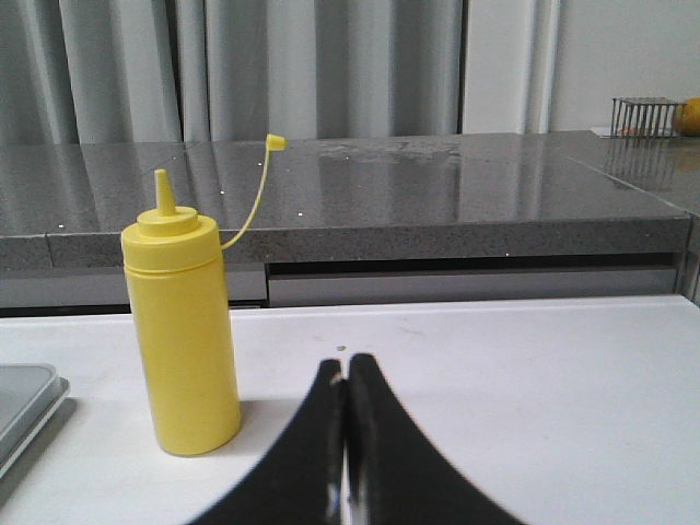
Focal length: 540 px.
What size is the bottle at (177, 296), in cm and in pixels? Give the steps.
Actual size ~ 19.8 cm
Edge pixels: (162, 170), (197, 454)
Size in pixels = sqrt((197 - 162)**2 + (454 - 170)**2) = 286 px
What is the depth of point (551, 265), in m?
0.61
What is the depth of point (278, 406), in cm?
43.6
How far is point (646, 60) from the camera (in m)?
1.11
